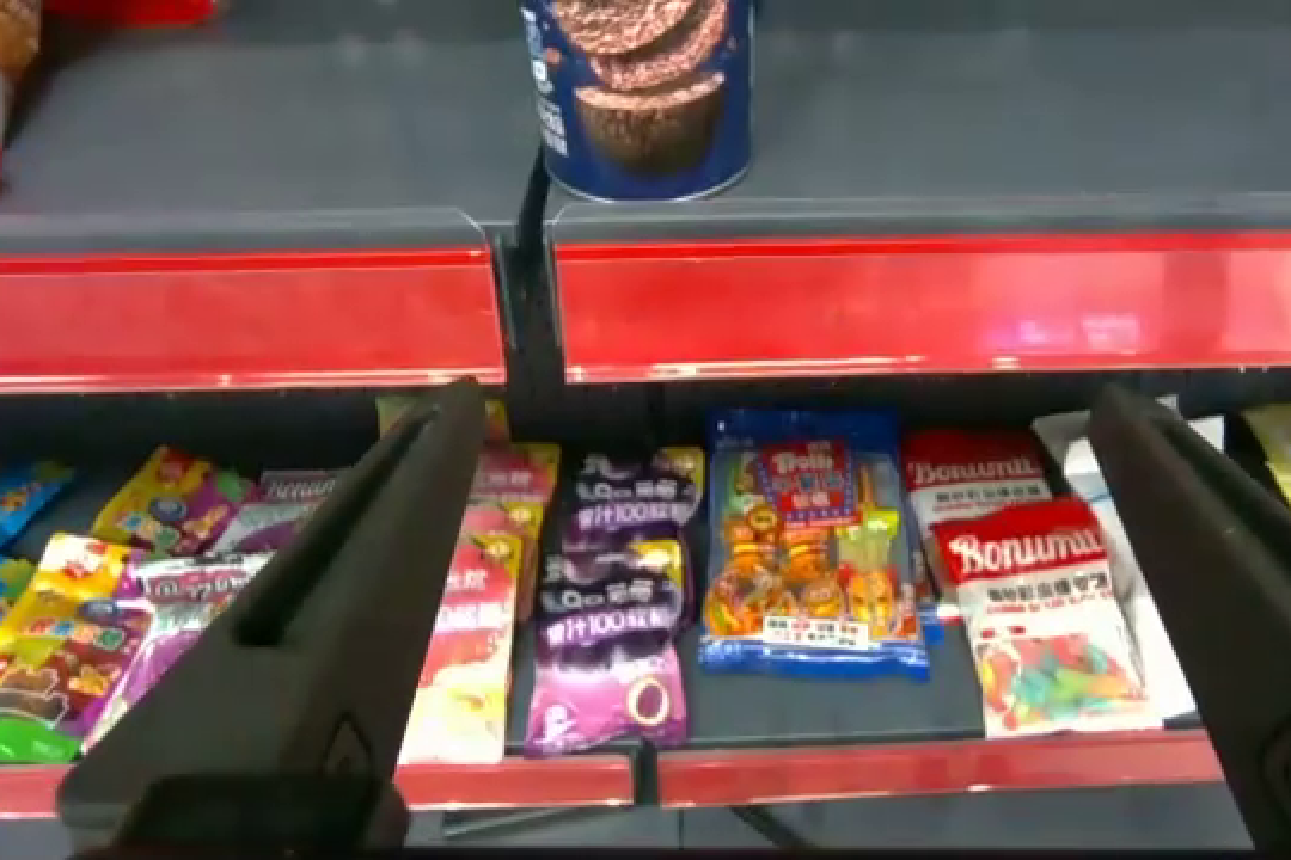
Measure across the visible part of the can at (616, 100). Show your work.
True span ≈ 5.9 cm
Endpoints: (539, 100), (749, 100)
Span in pixels = 749 - 539 = 210 px
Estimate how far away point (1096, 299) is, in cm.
22.6
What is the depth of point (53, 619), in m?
0.587
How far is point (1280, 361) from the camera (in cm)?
23.6
